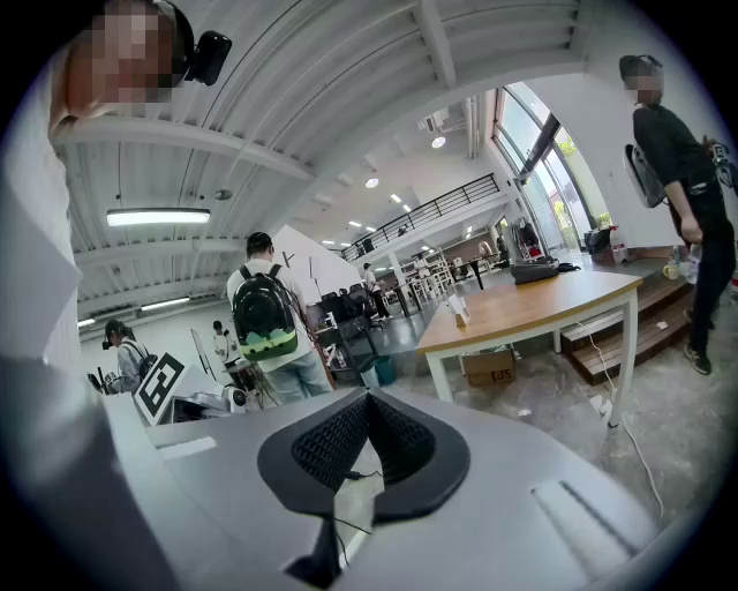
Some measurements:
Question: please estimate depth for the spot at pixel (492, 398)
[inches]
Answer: 40.9 inches.

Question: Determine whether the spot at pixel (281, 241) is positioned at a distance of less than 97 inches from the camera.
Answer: No.

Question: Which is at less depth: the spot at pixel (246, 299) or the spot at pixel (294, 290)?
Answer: The spot at pixel (246, 299).

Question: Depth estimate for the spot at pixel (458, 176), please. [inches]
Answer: 210.0 inches.

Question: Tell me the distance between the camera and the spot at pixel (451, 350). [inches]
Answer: 25.3 inches.

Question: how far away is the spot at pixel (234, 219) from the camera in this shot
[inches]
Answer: 85.4 inches.

